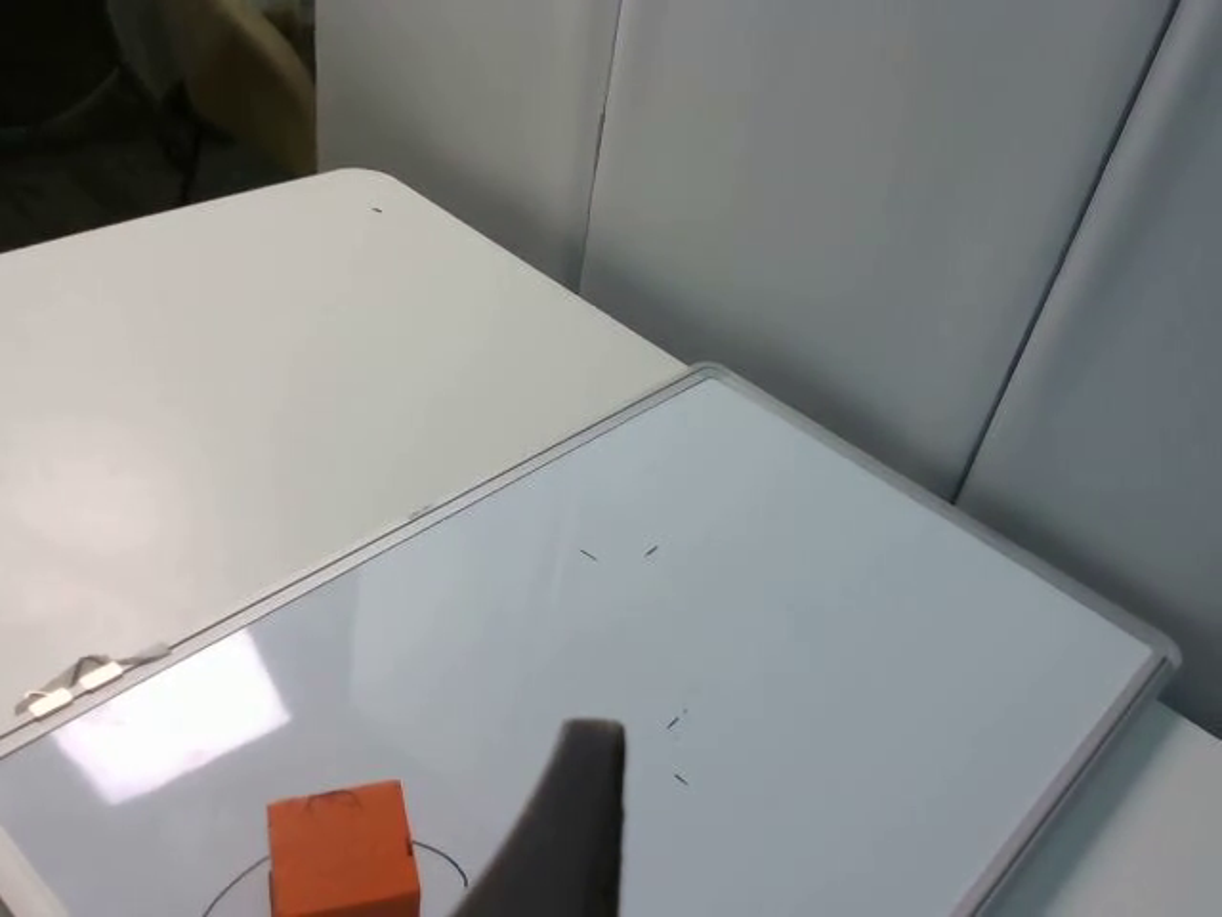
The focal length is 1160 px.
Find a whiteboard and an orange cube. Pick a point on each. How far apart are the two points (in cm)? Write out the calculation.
Whiteboard: at (860, 698), depth: about 67.1 cm
Orange cube: at (340, 841), depth: about 43.6 cm
Gap in the image plane: about 24.5 cm
Depth gap = 67.1 - 43.6 = 23.5 cm
Distance = sqrt(gap in the image plane^2 + depth gap^2) = sqrt(24.5^2 + 23.5^2) = 33.9 cm
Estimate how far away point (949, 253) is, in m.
0.78
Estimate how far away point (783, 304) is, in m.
0.90
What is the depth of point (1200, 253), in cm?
66.7
